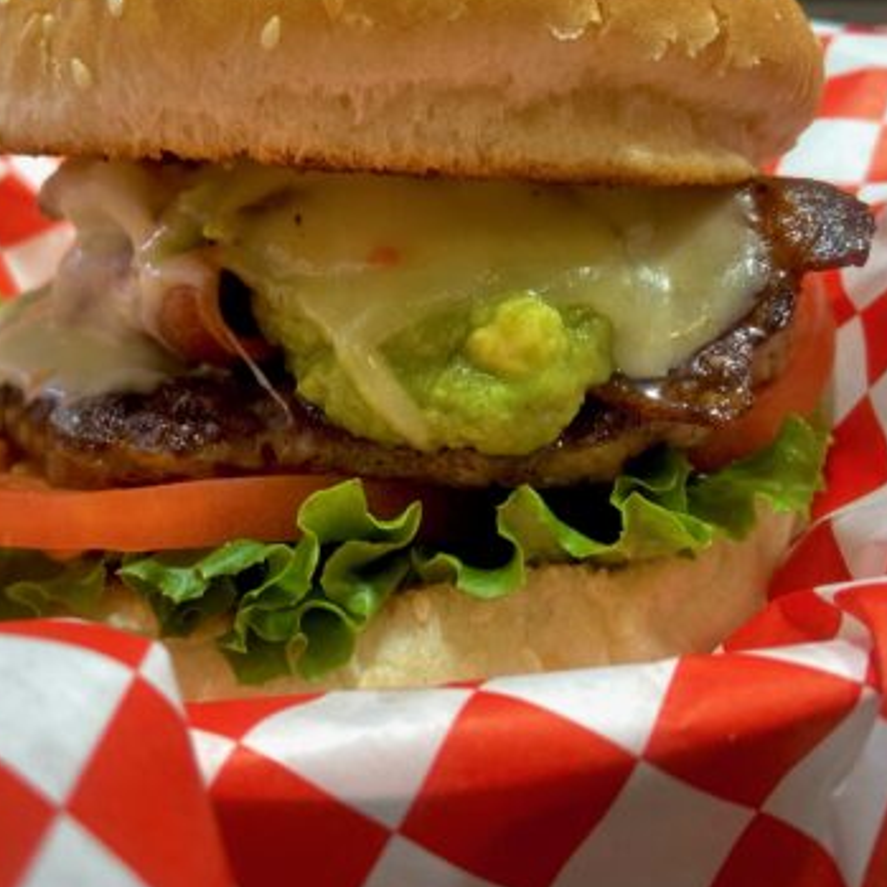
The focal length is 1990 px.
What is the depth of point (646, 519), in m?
0.254
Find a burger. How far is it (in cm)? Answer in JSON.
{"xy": [387, 263], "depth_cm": 25.3}
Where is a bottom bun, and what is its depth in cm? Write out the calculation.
Location: (524, 621)
Edge pixels: (179, 677), (763, 585)
Size in pixels = sqrt((763 - 179)^2 + (677 - 585)^2) = 591 px
Real size: about 7.6 cm
Distance from the camera = focal length * real size / size in pixels = 1990 * 7.6 / 591 = 25.6 cm
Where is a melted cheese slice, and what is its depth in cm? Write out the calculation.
Location: (374, 268)
Edge pixels: (1, 321), (763, 252)
Size in pixels = sqrt((763 - 1)^2 + (321 - 252)^2) = 765 px
Real size: about 10.0 cm
Distance from the camera = focal length * real size / size in pixels = 1990 * 10.0 / 765 = 26.0 cm
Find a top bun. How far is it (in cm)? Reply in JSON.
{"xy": [382, 11], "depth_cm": 23.2}
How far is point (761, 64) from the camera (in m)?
0.255
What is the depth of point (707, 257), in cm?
26.4
